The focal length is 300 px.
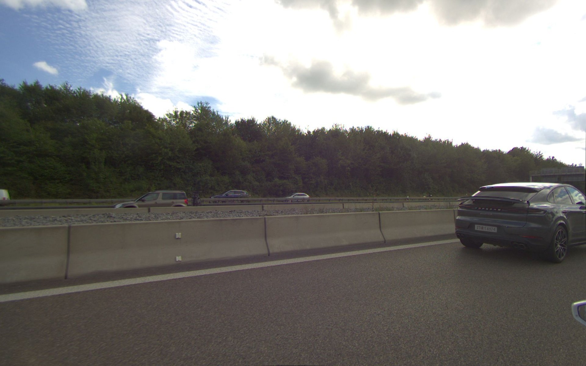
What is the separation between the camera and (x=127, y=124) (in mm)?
45600

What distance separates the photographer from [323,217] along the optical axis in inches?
296

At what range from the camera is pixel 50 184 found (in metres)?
38.3

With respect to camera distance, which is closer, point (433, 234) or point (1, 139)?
point (433, 234)

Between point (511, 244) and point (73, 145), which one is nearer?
point (511, 244)

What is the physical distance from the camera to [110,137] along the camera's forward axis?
43959 millimetres

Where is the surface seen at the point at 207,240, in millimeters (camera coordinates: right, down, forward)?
(-1757, 1073, 6024)

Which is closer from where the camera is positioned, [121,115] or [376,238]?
[376,238]

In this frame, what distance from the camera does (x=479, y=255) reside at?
5156mm

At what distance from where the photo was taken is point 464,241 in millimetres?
5311

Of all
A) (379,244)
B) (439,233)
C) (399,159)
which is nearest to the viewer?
(439,233)

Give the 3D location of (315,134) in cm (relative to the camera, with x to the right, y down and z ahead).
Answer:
(465, -1136, 6919)

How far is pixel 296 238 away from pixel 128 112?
52.6 metres

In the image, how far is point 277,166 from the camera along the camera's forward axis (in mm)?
56348

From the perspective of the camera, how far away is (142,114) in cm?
4979

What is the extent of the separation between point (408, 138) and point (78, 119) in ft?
236

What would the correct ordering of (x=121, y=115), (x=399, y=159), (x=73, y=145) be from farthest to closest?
(x=399, y=159) > (x=121, y=115) > (x=73, y=145)

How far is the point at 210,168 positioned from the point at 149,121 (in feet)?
40.9

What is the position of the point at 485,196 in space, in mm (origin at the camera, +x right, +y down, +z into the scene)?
(3352, 188, 5288)

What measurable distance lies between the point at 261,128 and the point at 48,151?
117 feet

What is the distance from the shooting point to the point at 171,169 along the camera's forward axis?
47277mm

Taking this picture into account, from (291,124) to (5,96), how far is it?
4975cm

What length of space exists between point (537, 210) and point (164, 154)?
47.1 metres
